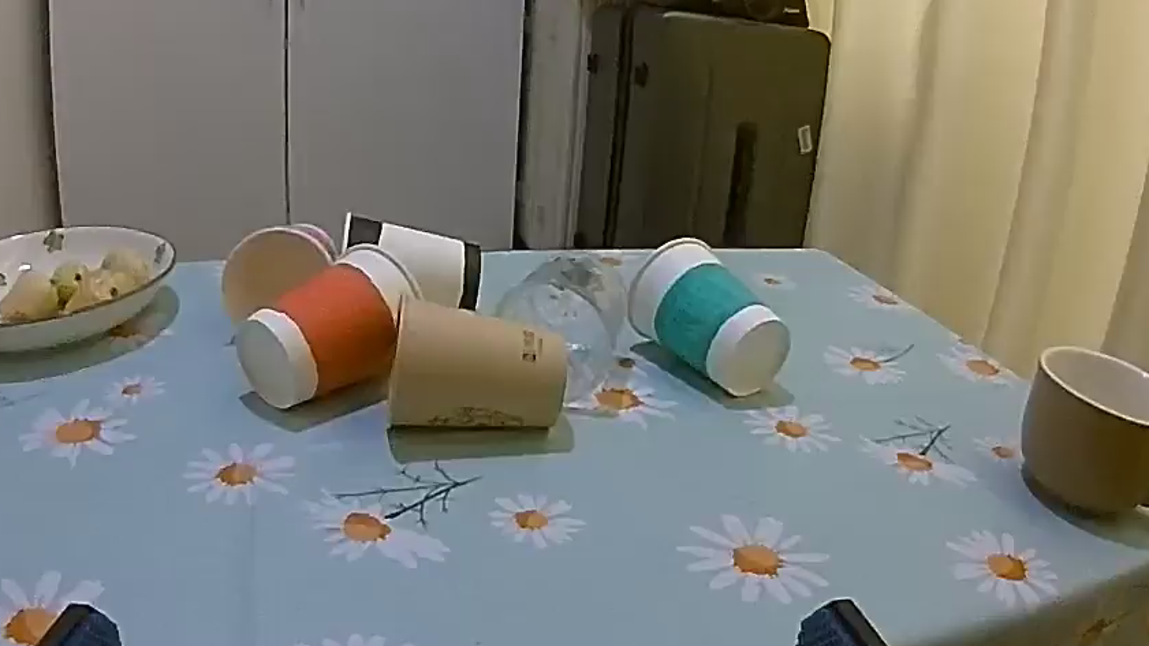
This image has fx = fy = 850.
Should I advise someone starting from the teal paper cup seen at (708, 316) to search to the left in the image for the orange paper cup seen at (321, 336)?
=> yes
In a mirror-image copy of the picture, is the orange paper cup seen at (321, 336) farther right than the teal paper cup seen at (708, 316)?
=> yes
